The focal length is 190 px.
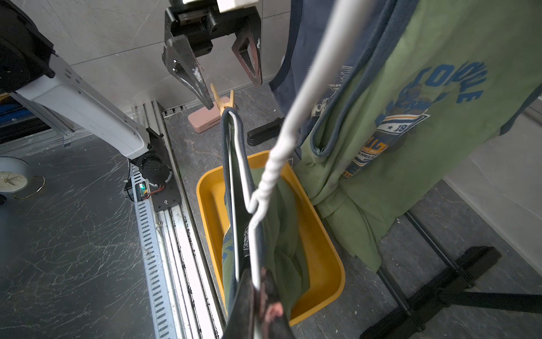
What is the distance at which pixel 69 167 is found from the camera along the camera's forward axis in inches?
22.52

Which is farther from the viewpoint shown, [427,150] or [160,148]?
[160,148]

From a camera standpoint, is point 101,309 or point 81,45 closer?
point 101,309

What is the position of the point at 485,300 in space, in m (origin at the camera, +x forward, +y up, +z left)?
(0.309, -0.197, -0.366)

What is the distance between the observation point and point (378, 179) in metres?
0.47

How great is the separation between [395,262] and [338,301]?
0.17 meters

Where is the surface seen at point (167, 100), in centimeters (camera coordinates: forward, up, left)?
(73.5, 24.9, 36.3)

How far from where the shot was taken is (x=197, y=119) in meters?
0.64

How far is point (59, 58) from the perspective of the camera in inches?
10.83

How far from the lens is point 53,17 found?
449 mm

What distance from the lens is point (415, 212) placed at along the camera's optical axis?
524mm

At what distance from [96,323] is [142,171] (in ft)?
1.02

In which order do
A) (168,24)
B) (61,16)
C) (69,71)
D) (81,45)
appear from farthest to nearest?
(81,45), (61,16), (69,71), (168,24)

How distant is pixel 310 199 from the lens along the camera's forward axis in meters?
0.46

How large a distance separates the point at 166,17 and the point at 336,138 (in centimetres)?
25.1

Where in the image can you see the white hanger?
[296, 117]

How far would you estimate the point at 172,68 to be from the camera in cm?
23.3

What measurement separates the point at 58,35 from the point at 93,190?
0.38m
